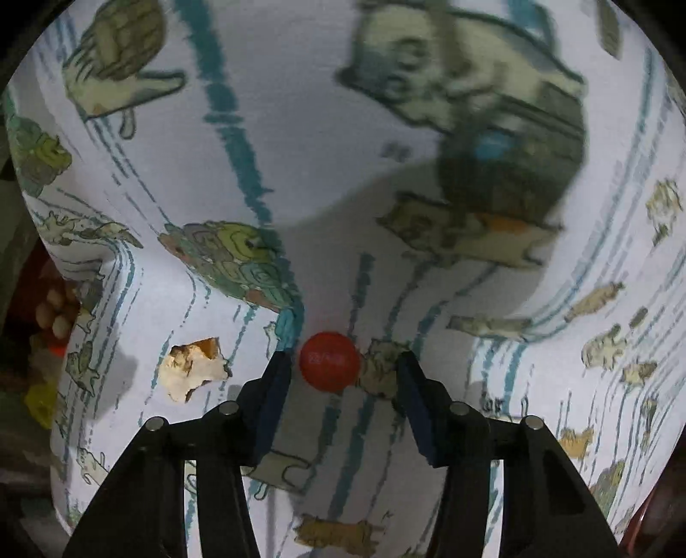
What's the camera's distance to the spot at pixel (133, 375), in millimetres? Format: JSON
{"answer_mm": 104}
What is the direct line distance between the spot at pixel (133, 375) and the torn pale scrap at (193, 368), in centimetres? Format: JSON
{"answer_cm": 4.4}
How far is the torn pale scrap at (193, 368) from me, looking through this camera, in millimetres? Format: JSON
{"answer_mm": 106}
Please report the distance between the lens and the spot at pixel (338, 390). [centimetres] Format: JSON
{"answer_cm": 10.0}
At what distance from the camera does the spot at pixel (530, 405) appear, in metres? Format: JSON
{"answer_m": 0.095}
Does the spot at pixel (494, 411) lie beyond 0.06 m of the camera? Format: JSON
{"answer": true}
